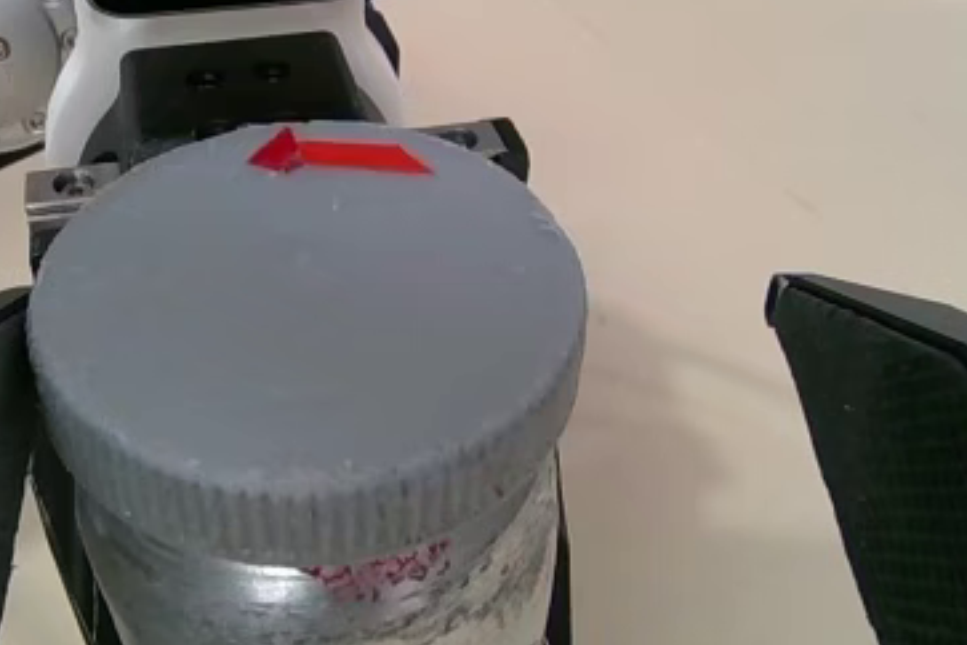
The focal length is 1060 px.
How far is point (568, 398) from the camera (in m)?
0.08
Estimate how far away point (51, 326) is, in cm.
8.8
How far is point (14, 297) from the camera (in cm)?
9.5
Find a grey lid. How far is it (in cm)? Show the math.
Position in the image: (305, 369)
Edge pixels: (30, 343), (582, 343)
Span in pixels = 582 - 30 = 552 px
Actual span ~ 4.4 cm
Distance from the camera = focal length * actual span / span in pixels = 1060 * 4.4 / 552 = 8.4 cm
